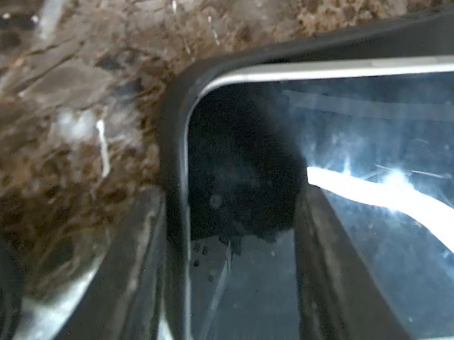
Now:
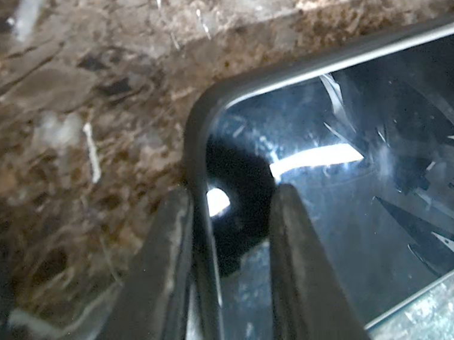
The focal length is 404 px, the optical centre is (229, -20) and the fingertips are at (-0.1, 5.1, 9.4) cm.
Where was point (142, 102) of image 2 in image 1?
[152, 102]
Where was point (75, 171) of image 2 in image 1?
[86, 166]
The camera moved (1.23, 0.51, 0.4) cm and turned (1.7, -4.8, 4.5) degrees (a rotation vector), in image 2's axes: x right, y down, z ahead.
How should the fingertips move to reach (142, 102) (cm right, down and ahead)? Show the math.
In image 1: (152, 102)
Lens distortion: small
With the camera's turn undone = (152, 102) rotated by (-1.7, 4.8, -4.5) degrees = (196, 118)
Parallax in x = 196 - 142 = 54 px
Pixels from centre = 196 - 229 = -33 px
Depth = (focal length * move right - pixels from centre * move ahead) / parallax = (404 * 1.23 - (-33) * 0.4) / 54 = (496.92 - (-13.2)) / 54 = 510.12 / 54 = 9.4 cm
Right of the camera ≈ -2.0 cm
Down from the camera ≈ 2.7 cm
From the fingertips = (right, down, depth) - fingertips = (-2.0, 2.7, 9.4) - (-0.1, 5.1, 9.4) = (-1.9, -2.4, 0.0) cm
Would closing now pinch that exact spot? no
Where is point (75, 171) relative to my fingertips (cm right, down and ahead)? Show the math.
In image 1: (86, 166)
Lens distortion: small
With the camera's turn undone = (86, 166) rotated by (-1.7, 4.8, -4.5) degrees = (136, 185)
Parallax in x = 136 - 75 = 61 px
Pixels from centre = 136 - 229 = -93 px
Depth = (focal length * move right - pixels from centre * move ahead) / parallax = (404 * 1.23 - (-93) * 0.4) / 61 = (496.92 - (-37.2)) / 61 = 534.12 / 61 = 8.8 cm
Right of the camera ≈ -3.3 cm
Down from the camera ≈ 3.9 cm
From the fingertips = (right, down, depth) - fingertips = (-3.3, 3.9, 8.8) - (-0.1, 5.1, 9.4) = (-3.2, -1.2, -0.6) cm
Would closing now pinch that exact spot? maybe
